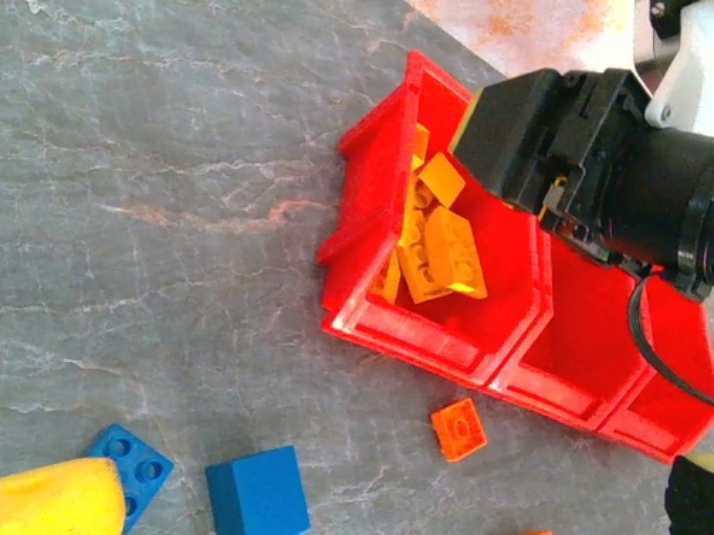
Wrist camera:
Judging by eye, the blue block near [260, 501] is 24 cm from the camera.
The camera is separated from the point at [690, 415] by 45 cm.
From where the picture was taken, the point at [645, 368] is about 39 cm away.
In this photo, of the point at [409, 320] and the point at [435, 376], the more distant one is the point at [435, 376].
Depth-wise, of the point at [206, 206] and the point at [598, 261], the nearer is the point at [598, 261].
